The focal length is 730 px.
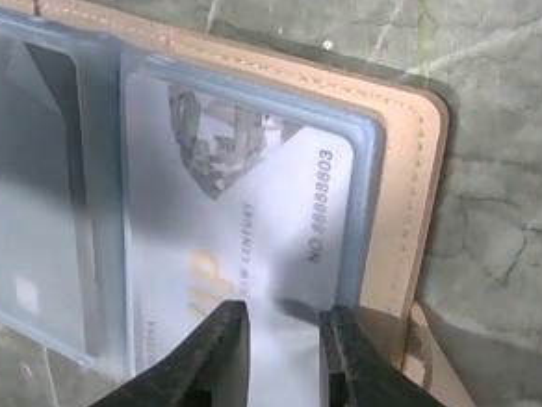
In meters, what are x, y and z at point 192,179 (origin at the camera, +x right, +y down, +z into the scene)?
(-0.017, -0.005, 0.156)

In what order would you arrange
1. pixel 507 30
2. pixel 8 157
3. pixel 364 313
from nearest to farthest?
1. pixel 507 30
2. pixel 364 313
3. pixel 8 157

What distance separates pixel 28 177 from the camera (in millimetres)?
186

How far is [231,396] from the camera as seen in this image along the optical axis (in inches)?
4.95

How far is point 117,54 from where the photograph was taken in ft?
0.521

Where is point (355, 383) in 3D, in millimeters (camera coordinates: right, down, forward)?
(11, 24, 96)

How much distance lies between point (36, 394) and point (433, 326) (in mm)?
159

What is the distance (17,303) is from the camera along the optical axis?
21.4 centimetres

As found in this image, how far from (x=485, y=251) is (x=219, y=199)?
0.056 metres

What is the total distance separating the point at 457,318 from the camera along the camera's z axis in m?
0.140

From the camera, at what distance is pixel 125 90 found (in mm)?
158

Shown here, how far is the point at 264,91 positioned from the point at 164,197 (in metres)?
0.037

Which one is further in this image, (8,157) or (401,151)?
(8,157)

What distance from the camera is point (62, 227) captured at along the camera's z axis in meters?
0.187

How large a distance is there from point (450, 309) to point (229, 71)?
63 millimetres

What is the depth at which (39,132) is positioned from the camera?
0.178m

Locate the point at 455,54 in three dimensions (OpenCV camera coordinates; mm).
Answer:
(31, -25, 121)

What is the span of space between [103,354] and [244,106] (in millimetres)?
93

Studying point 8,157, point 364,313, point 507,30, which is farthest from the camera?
point 8,157

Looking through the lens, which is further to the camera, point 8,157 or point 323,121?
point 8,157

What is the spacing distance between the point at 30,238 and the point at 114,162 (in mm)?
44

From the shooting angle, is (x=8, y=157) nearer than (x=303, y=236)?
No

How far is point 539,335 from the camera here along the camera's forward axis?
130 millimetres
